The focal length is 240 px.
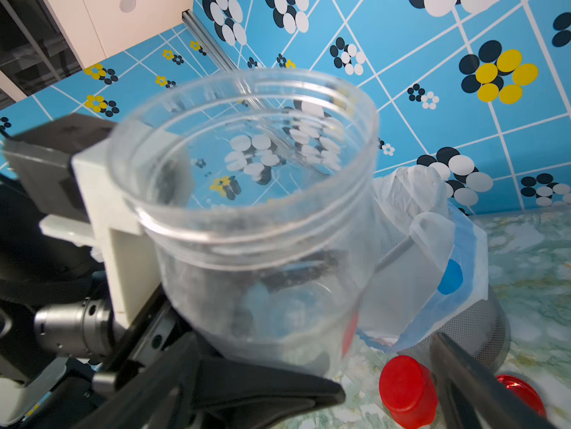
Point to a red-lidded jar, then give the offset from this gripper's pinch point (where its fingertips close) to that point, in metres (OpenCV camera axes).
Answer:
(408,389), offset (0.141, 0.150, 0.186)

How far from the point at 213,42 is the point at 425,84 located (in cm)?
70.6

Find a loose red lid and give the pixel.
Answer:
[523, 389]

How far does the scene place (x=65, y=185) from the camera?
0.089 m

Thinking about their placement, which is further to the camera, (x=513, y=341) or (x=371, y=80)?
(x=371, y=80)

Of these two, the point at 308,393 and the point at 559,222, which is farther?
the point at 559,222

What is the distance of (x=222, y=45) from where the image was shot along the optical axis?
81.9cm

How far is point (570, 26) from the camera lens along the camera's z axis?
29.2 centimetres

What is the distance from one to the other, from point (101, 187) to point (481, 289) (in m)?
0.282

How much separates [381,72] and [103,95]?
0.763 meters

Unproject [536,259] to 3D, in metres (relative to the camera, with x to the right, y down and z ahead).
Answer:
(0.450, 0.075, 0.387)

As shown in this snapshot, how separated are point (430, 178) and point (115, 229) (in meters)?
0.343

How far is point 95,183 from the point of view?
8.6 centimetres

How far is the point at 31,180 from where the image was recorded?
0.093 meters

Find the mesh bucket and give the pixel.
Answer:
[478,330]

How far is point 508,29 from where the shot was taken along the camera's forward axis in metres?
0.336

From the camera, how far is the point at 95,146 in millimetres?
87

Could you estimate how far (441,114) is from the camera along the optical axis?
493 mm

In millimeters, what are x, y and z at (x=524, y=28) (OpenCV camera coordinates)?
(363, -265, 324)

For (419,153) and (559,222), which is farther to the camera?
(419,153)
